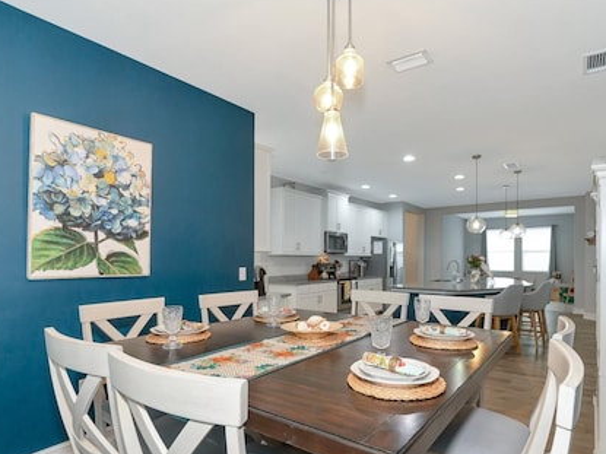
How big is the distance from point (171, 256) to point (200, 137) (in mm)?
982

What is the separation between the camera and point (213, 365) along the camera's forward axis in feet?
4.68

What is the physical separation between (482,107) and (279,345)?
2.86m

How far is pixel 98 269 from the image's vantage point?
2.44 meters

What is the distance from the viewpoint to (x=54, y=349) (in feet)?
4.06

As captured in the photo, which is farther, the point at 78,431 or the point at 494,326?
the point at 494,326

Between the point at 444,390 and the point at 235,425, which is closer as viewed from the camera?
the point at 235,425

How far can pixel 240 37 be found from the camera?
2.43m

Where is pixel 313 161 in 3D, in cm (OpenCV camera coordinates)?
(14, -87, 527)

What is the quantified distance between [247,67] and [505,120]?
8.27 ft

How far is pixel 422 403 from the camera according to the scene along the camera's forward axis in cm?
109

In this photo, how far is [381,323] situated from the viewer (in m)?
1.52

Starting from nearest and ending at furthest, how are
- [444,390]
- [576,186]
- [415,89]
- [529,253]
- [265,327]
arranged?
[444,390], [265,327], [415,89], [576,186], [529,253]

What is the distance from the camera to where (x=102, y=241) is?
246 cm

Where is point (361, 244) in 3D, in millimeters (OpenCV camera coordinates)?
(1153, 364, 7673)

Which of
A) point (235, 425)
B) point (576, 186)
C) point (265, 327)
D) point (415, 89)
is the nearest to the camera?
point (235, 425)

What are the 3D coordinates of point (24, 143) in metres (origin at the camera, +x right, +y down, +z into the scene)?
(-1.54, -0.45, 2.17)

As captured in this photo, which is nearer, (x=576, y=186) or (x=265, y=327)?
(x=265, y=327)

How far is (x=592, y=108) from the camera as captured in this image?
3.45m

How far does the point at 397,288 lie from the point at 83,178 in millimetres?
3885

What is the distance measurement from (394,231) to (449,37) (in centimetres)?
654

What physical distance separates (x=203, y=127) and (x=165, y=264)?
115cm

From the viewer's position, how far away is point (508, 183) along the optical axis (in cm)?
662
